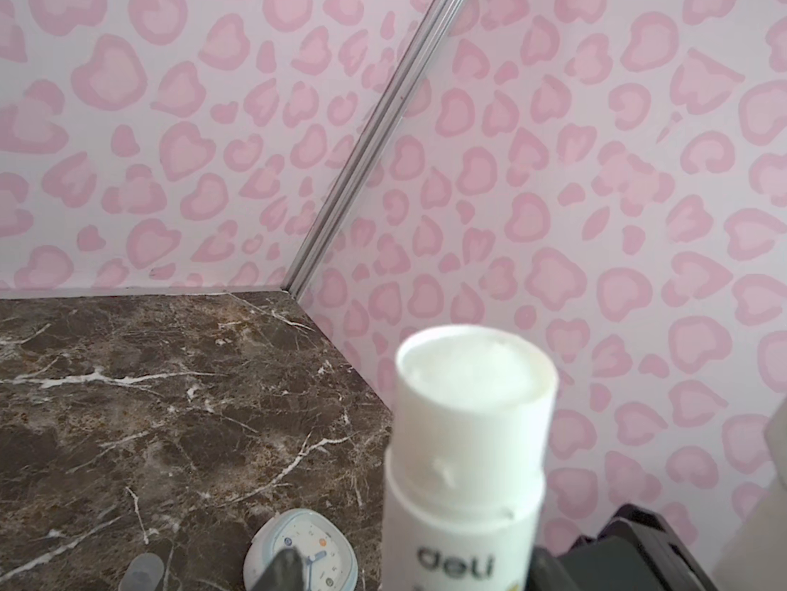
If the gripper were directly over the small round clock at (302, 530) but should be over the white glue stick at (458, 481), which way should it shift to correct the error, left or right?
Right
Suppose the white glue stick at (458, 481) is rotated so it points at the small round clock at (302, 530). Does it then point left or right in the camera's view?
Left
